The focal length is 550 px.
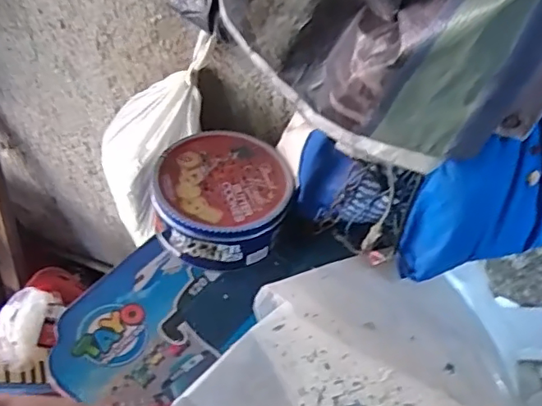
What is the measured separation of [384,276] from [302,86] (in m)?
0.29

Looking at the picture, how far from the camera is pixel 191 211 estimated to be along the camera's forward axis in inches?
27.93

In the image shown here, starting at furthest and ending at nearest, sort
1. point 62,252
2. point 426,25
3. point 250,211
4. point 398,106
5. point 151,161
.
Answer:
point 62,252 → point 151,161 → point 250,211 → point 398,106 → point 426,25

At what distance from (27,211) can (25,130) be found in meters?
0.44

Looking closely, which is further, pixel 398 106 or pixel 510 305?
pixel 510 305

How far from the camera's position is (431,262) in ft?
2.15

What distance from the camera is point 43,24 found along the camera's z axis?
937mm

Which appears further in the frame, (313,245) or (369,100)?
(313,245)

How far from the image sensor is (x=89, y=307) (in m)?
0.69

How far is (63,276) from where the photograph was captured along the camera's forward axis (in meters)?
1.34

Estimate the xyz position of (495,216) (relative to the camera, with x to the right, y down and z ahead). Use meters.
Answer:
(0.240, 0.015, 0.621)

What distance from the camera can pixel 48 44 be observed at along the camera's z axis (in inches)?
38.53

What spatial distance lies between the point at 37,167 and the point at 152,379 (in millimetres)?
892

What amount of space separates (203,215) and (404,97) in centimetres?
33.2

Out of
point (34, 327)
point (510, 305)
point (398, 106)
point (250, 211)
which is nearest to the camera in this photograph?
point (398, 106)

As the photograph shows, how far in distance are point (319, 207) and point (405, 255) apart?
0.432 ft

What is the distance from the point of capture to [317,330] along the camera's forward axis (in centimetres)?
56.3

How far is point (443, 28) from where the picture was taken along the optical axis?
0.39 meters

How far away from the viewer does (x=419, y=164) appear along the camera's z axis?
0.54 metres

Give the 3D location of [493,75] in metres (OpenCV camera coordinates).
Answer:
(0.165, -0.095, 0.429)

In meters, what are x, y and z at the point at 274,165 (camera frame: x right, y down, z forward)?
(0.005, -0.053, 0.779)

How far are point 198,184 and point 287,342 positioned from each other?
11.14 inches

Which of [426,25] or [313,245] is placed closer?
[426,25]
